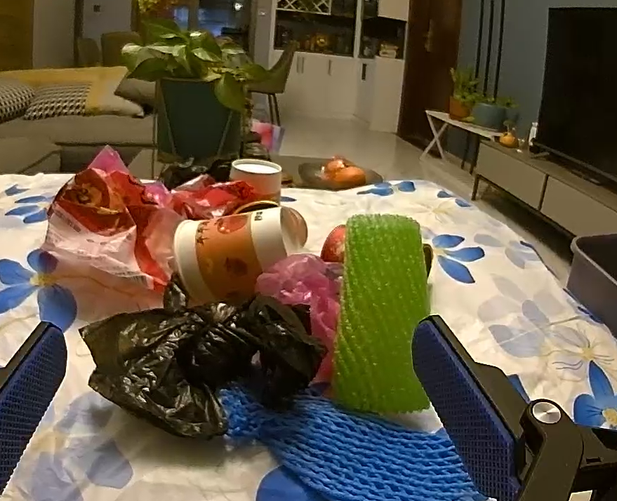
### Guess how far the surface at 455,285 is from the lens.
About 0.4 meters.

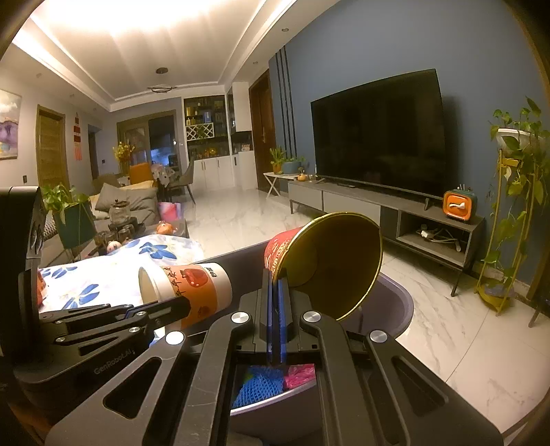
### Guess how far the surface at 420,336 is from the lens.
About 0.7 meters.

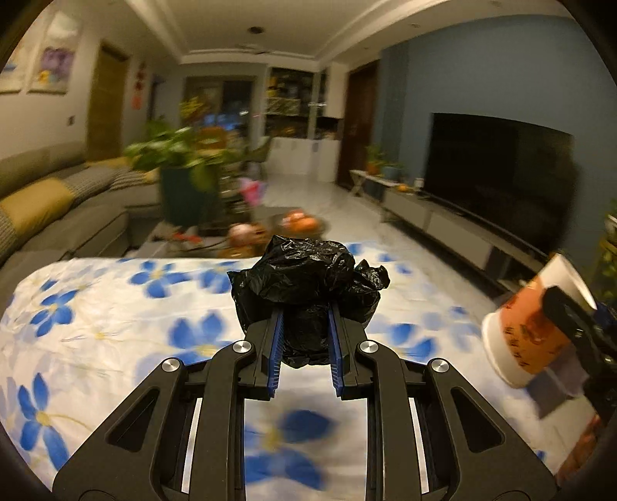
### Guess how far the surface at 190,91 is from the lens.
About 3.6 meters.

